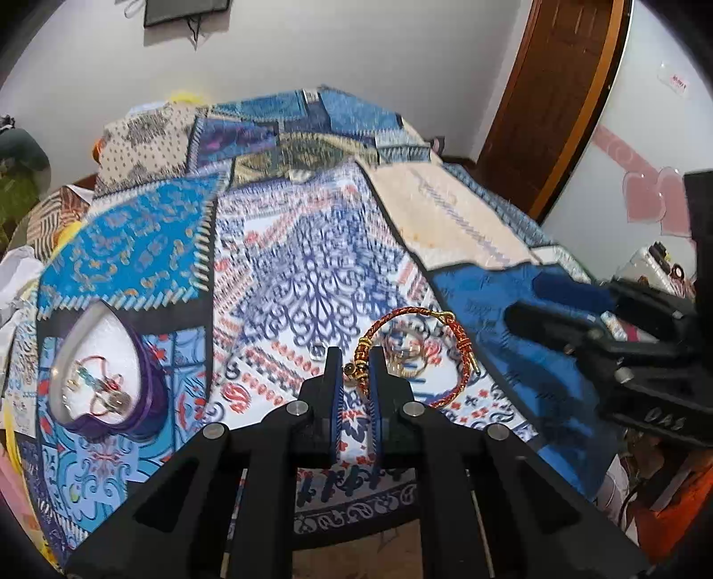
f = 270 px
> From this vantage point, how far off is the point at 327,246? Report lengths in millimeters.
187 mm, roughly.
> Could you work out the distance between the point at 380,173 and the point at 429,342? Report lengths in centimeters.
It's about 24.4 cm.
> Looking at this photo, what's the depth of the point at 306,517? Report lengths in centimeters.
The camera is 7.7 cm from the point at 306,517.
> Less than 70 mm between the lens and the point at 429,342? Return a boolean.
False
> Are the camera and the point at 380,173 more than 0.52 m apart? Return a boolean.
False
